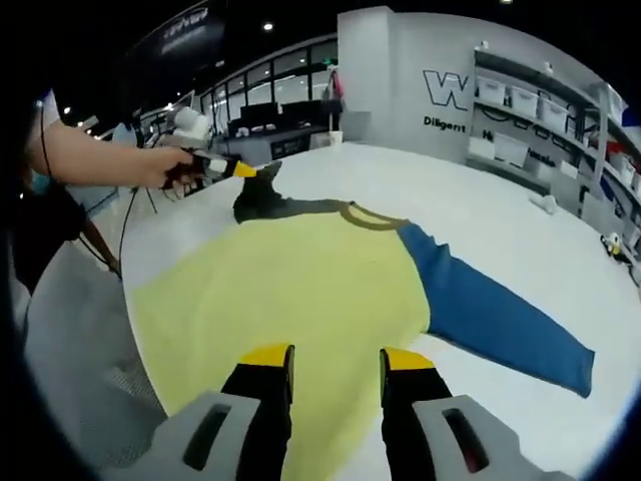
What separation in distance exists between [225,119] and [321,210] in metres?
6.171

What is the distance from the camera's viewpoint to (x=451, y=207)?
431 millimetres

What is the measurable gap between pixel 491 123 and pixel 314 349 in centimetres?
270.5

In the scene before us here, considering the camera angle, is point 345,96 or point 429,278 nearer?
point 429,278

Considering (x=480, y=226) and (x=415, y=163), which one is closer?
(x=480, y=226)

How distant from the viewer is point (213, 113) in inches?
181.64

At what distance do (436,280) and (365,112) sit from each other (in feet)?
7.420

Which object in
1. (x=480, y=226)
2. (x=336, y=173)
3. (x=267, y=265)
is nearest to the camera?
(x=267, y=265)

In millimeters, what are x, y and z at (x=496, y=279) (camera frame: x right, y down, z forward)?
(244, 42, 246)

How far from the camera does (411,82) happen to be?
1.812 meters

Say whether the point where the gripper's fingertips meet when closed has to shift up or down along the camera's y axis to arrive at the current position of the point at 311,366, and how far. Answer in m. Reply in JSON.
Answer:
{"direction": "down", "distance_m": 0.050}

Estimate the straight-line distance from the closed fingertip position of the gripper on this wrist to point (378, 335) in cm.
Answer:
8.3

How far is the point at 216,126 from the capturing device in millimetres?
4809

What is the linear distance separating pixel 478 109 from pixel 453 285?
8.346 feet

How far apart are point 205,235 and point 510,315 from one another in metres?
0.513

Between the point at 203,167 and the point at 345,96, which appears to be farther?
the point at 345,96

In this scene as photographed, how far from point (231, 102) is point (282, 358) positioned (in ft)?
20.222

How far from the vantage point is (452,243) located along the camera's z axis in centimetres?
32.0

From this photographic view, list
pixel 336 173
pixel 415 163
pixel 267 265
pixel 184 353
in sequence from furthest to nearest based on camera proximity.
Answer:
pixel 415 163 → pixel 336 173 → pixel 267 265 → pixel 184 353

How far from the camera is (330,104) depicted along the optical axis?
2.166 meters

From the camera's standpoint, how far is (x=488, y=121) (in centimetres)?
155.2

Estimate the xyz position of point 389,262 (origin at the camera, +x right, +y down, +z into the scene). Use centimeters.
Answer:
(7.7, 1.5, 28.2)

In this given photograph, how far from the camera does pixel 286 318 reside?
8.56 inches

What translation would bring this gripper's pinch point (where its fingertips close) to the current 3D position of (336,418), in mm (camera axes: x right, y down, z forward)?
(-8, 80, 5)

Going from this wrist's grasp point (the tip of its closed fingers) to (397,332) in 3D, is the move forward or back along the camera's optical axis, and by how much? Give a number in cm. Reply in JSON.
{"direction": "forward", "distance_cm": 6.9}

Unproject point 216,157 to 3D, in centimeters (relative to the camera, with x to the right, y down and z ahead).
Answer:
(-20.3, -16.4, 30.8)

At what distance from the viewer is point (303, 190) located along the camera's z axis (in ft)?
1.663
